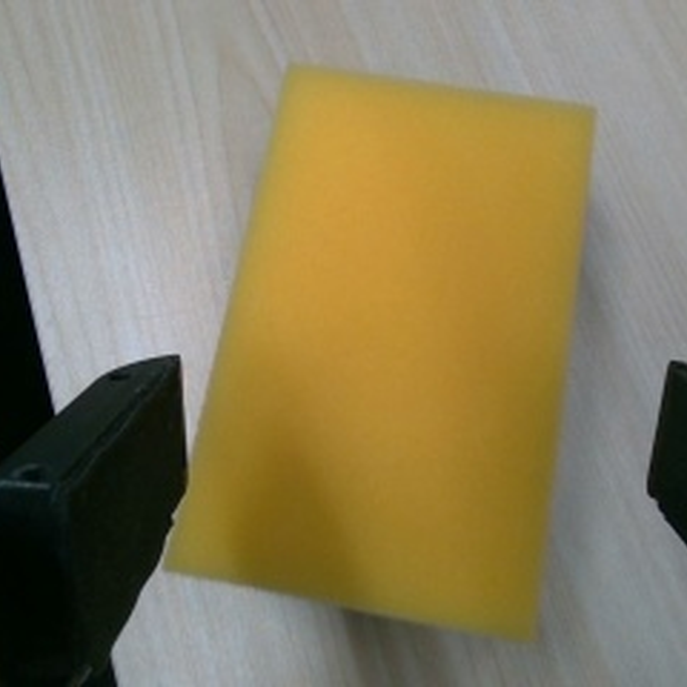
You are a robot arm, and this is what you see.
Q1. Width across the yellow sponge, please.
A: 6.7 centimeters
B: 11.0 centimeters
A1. A

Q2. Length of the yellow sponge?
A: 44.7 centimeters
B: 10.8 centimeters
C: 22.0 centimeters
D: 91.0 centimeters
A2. B

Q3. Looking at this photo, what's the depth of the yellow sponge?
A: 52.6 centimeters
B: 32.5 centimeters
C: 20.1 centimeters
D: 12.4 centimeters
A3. D

